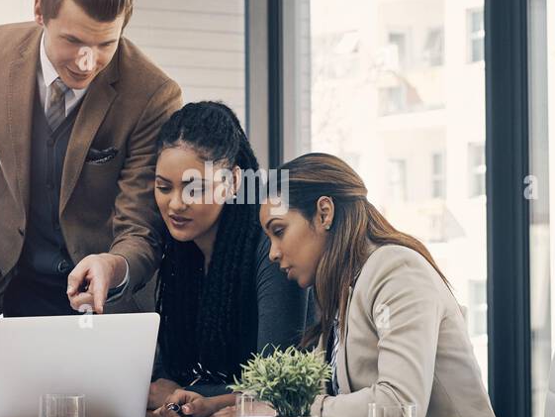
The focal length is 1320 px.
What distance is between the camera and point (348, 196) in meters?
3.17

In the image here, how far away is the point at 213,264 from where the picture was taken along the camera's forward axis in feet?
11.5

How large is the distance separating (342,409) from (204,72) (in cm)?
299

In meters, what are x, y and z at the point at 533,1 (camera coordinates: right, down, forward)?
(0.80, -0.64, 4.17)

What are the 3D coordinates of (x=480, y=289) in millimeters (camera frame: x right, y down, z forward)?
(657, 263, 4308)

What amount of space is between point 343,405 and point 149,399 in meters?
0.80

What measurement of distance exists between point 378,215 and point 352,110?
1690 millimetres

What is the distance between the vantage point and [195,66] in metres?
5.52

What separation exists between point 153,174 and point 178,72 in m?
1.82

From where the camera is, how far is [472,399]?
287cm

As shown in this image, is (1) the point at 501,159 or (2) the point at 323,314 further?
(1) the point at 501,159

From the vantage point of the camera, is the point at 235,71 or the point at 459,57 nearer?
the point at 459,57

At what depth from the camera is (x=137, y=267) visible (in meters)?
3.62

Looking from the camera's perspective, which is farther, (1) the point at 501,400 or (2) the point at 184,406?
(1) the point at 501,400

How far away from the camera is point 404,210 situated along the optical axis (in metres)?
4.61

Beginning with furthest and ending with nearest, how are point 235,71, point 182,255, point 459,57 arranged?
point 235,71 > point 459,57 > point 182,255

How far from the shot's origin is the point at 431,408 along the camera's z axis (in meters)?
2.90

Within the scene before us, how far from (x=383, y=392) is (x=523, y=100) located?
1.72m

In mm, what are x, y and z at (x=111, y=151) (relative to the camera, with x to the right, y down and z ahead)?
(-487, -168, 3863)

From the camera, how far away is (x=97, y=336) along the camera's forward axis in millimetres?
2616

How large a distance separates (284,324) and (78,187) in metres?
0.85

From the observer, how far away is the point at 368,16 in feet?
15.7

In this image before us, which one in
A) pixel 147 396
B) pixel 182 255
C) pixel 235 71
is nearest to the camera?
pixel 147 396
